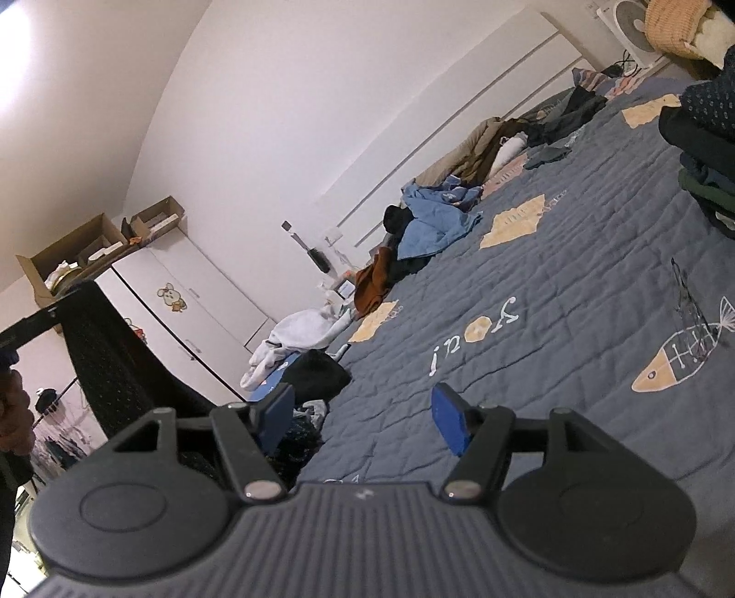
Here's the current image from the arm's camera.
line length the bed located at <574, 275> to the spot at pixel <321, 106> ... 1.76 m
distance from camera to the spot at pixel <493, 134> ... 1.28 m
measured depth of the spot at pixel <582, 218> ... 0.52 m
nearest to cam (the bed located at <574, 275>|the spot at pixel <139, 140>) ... the bed located at <574, 275>
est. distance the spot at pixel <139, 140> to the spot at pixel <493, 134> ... 2.69 m
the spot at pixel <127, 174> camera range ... 2.37 m
